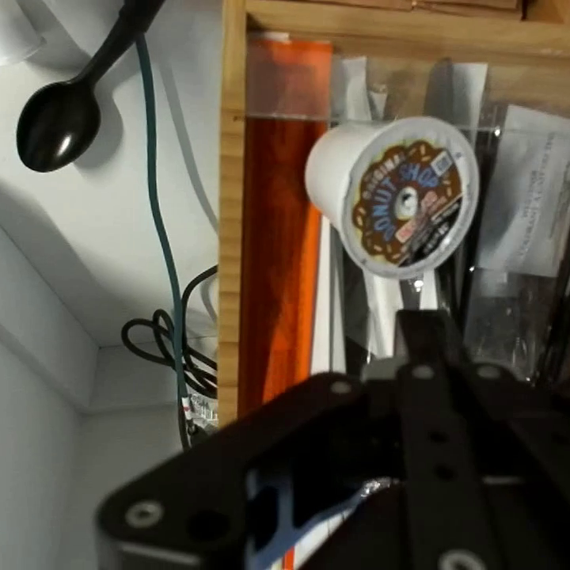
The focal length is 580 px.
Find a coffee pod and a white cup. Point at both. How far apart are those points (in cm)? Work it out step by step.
Coffee pod: pixel (393, 172), depth ≈ 17.4 cm
White cup: pixel (9, 40), depth ≈ 44.7 cm
Gap across the image ≈ 30.1 cm
Depth gap = 44.7 − 17.4 = 27.3 cm
Distance = √(gap across the image² + depth gap²) = √(30.1² + 27.3²) = 40.6 cm
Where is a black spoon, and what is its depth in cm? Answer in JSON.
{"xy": [58, 121], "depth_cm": 52.4}
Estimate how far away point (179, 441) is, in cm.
82.3
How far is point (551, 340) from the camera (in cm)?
25.5
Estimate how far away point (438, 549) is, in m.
0.071
